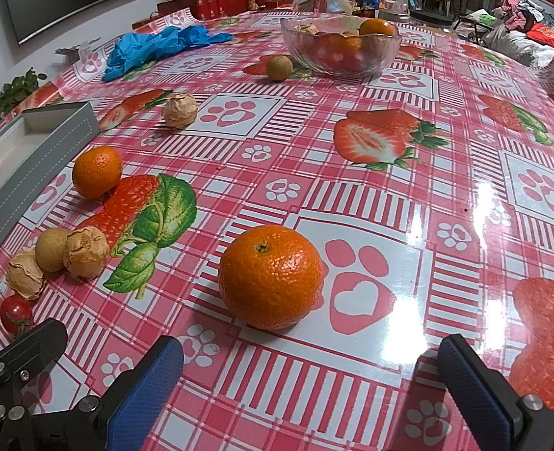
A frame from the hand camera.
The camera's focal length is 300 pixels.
Question: Depth to the spot at column 213, row 255, please. [mm] A rough figure will do. Answer in JSON.
Answer: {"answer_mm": 143}

Question: For this image, determine the depth of the brown round fruit seen at column 278, row 68. [mm] A rough figure will do. Answer in JSON.
Answer: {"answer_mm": 258}

Question: Can you tell how far the large dimpled orange mandarin seen at column 271, row 284 is from the camera? [mm] A rough figure will do. Answer in JSON.
Answer: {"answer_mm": 96}

Question: Length of the straight line joining the large dimpled orange mandarin seen at column 271, row 284 and the brown round fruit seen at column 278, row 68? [mm] A rough figure will do. Answer in JSON.
Answer: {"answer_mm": 233}

Question: Please compute the straight-line distance between the spot at column 258, row 447 and the spot at column 210, row 169. [mm] A rough figure will do. Answer in JSON.
Answer: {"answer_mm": 156}

Question: the depth at the spot at column 210, row 169? [mm] A rough figure will do. Answer in JSON.
Answer: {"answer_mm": 187}

